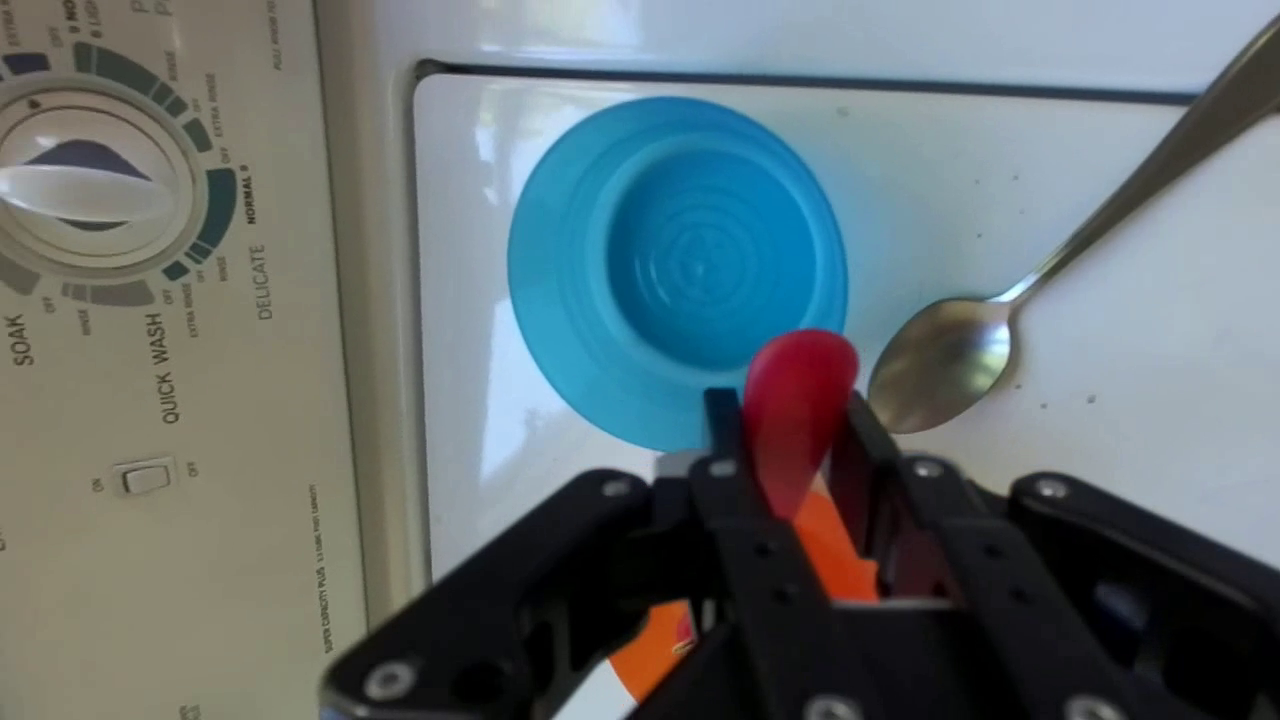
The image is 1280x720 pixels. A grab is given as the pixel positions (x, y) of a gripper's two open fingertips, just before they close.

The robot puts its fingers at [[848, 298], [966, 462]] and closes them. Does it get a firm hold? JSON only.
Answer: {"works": true}

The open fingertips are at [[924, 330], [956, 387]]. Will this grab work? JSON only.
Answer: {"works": false, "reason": "too_narrow"}

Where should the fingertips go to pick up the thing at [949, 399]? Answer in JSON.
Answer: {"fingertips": [[901, 283], [996, 426]]}

